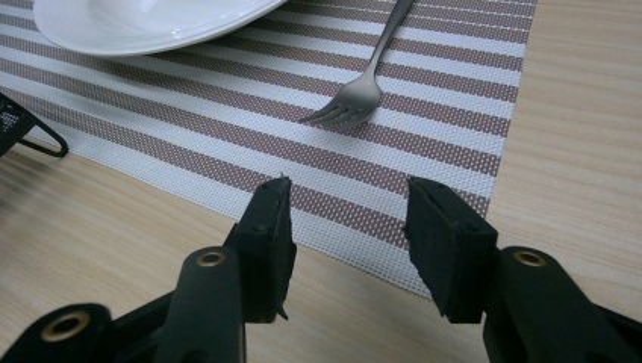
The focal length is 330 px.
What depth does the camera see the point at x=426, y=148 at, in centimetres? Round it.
15
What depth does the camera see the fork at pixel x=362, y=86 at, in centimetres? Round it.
18
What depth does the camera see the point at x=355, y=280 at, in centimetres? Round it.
13
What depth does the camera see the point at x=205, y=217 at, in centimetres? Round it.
15
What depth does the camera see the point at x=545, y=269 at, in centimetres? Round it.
6
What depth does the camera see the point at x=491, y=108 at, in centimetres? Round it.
16
